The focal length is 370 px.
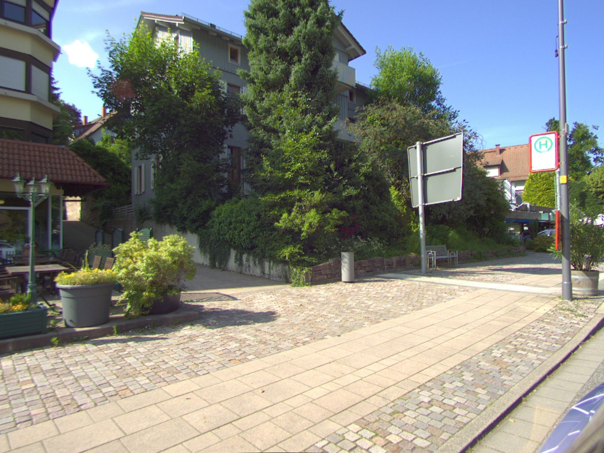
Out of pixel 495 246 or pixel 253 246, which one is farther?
pixel 495 246

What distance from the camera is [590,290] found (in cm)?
806

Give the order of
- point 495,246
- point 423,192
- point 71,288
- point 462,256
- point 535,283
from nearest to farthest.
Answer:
1. point 71,288
2. point 535,283
3. point 423,192
4. point 462,256
5. point 495,246

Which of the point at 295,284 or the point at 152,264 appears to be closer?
the point at 152,264

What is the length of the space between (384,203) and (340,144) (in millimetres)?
3074

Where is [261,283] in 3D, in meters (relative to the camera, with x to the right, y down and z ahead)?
(-1.09, 1.47, 10.06)

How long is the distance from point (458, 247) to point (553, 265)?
12.1 feet

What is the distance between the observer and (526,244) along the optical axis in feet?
81.3

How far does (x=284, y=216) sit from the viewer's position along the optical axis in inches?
396

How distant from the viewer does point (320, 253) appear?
1129 cm

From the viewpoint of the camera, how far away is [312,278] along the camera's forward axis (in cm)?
1014

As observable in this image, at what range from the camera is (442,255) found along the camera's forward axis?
14209 mm

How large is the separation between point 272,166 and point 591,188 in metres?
54.6

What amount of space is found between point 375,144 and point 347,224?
7864mm

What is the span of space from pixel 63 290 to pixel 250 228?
248 inches

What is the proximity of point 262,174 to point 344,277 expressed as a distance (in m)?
3.77

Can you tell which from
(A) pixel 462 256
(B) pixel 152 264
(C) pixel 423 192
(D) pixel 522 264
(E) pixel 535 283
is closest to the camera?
(B) pixel 152 264

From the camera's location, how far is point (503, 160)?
207 ft

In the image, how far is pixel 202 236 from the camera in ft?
45.3

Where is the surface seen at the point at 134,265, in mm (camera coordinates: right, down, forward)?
(-2581, 574, 5636)

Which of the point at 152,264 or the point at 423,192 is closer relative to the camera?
the point at 152,264

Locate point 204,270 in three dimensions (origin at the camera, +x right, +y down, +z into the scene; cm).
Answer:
(-327, 141, 1247)

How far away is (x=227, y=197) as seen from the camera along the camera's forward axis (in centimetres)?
1441
